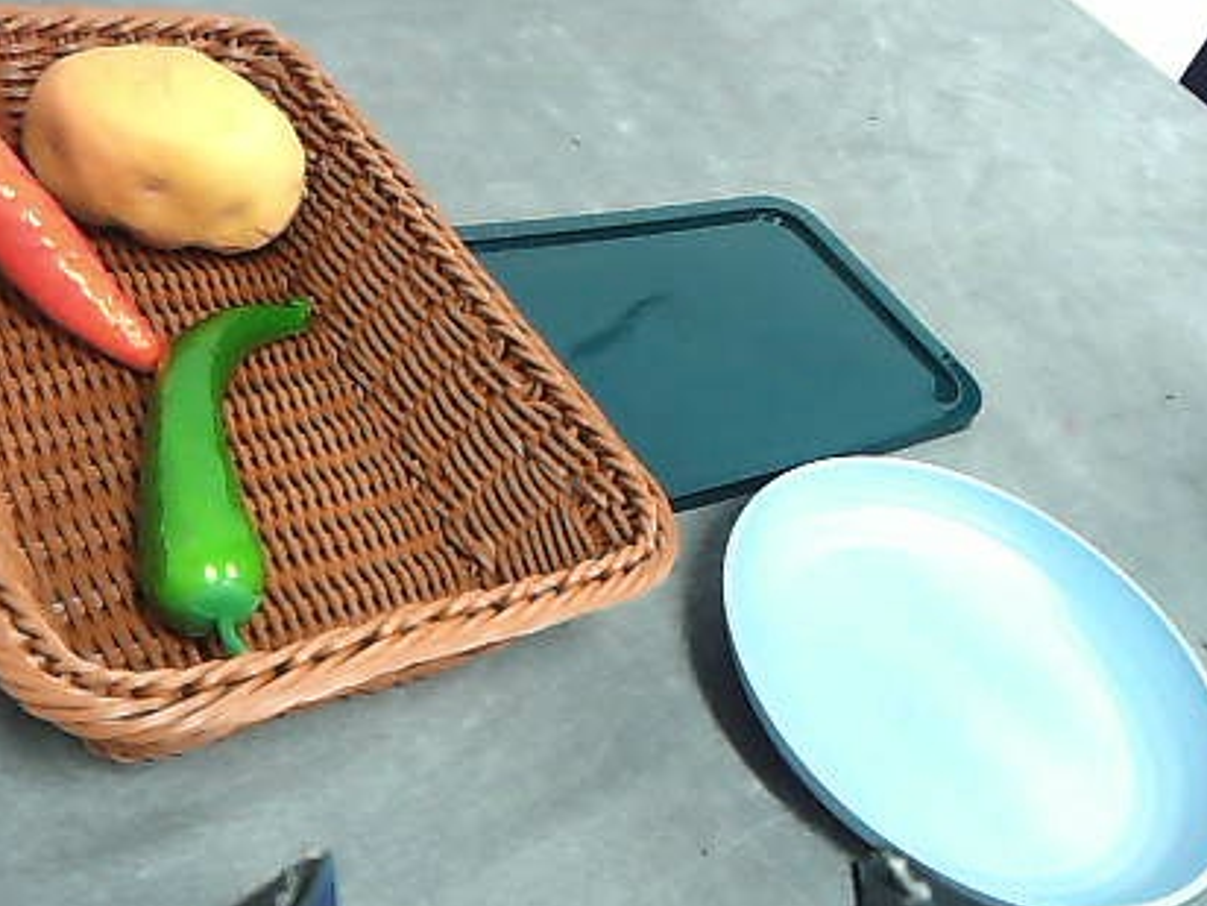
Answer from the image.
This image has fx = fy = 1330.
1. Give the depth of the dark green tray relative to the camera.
About 22.7 in
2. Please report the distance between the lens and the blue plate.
About 19.3 in
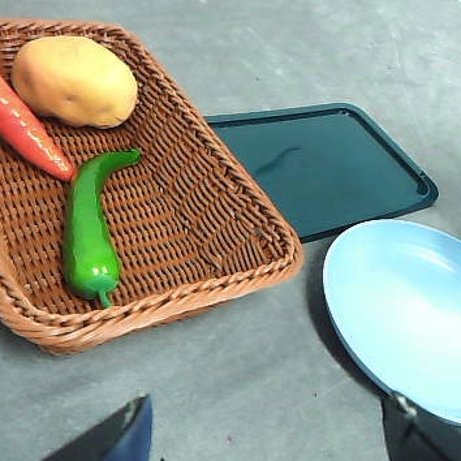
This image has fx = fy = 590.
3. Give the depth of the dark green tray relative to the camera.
About 22.6 in
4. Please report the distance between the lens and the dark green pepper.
About 14.7 in
